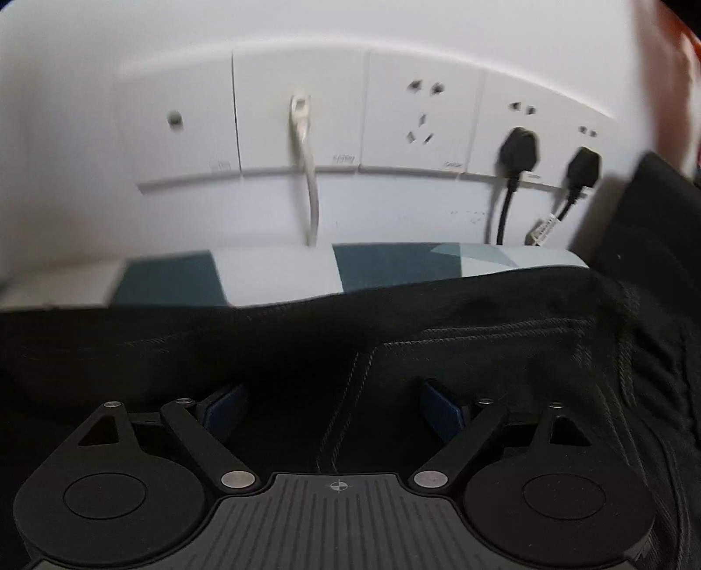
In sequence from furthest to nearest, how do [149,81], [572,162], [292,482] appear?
1. [572,162]
2. [149,81]
3. [292,482]

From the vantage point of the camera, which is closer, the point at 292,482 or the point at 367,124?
the point at 292,482

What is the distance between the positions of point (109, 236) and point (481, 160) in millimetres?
321

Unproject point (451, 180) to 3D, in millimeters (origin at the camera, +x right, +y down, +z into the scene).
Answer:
(94, -97, 238)

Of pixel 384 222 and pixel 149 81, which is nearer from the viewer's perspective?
pixel 149 81

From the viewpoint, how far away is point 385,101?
7.64 inches

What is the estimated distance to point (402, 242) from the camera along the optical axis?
0.268m

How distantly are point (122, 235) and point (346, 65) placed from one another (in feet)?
0.736

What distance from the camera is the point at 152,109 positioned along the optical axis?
17.4cm

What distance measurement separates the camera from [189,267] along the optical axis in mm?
243

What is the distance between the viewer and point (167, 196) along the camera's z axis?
222 millimetres

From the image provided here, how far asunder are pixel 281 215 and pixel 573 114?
27.8cm

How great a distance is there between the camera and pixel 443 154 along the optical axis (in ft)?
0.728

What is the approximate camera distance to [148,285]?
22.6cm

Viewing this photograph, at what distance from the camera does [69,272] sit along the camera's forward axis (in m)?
0.231

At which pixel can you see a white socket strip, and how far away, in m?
(306, 114), 0.193 m

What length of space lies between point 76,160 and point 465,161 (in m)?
0.313

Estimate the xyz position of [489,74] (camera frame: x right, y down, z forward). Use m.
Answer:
(0.116, -0.170, 0.179)
